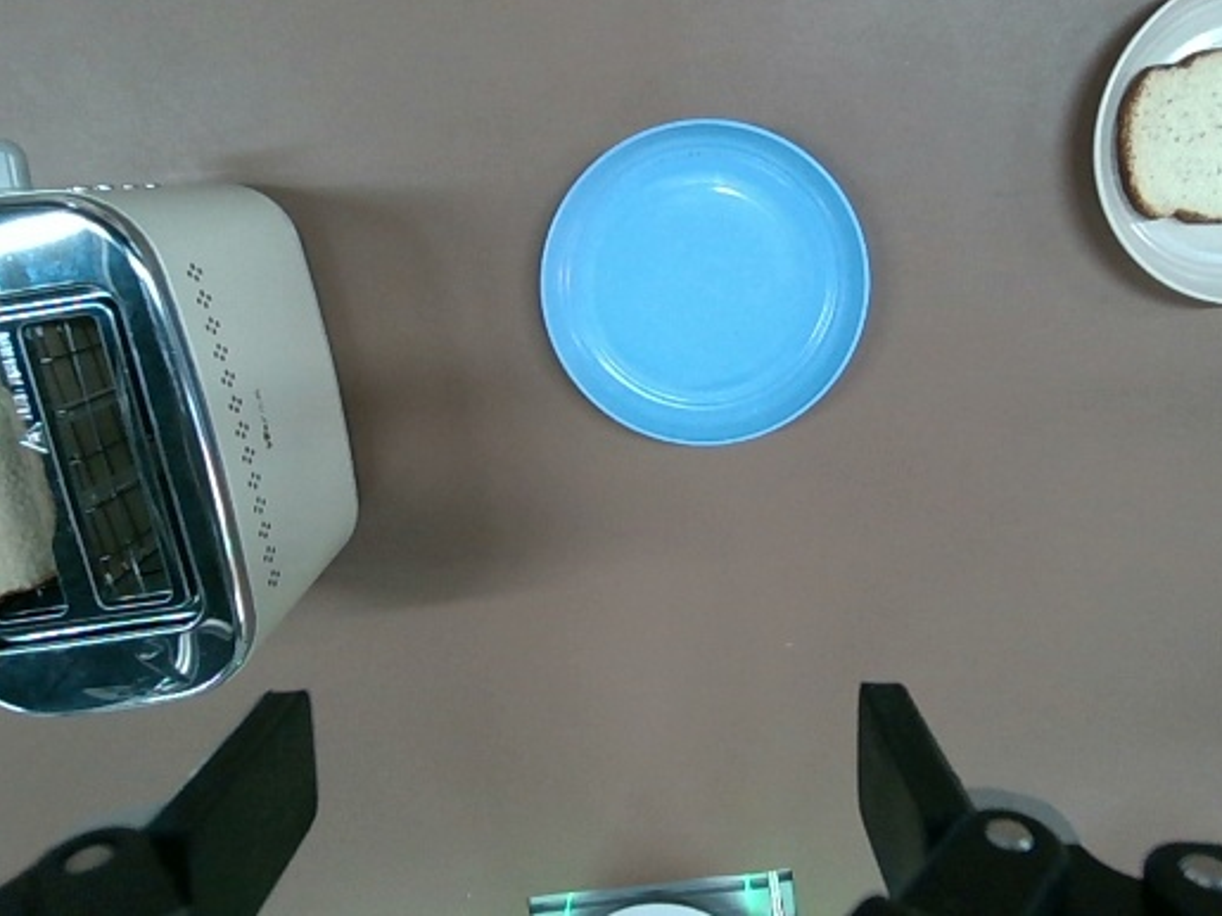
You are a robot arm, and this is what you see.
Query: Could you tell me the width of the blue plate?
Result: 0.199 metres
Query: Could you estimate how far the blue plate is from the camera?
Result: 0.571 metres
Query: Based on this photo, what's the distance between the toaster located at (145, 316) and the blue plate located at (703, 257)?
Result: 0.308 metres
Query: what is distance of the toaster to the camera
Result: 0.406 metres
